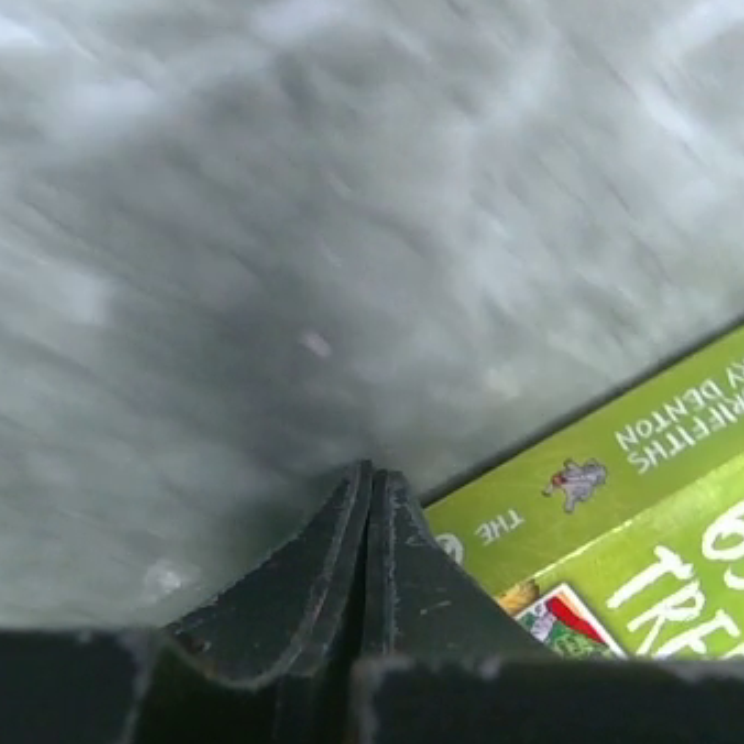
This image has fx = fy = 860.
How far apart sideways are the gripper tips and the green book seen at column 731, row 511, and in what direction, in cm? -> Right: 6.0cm
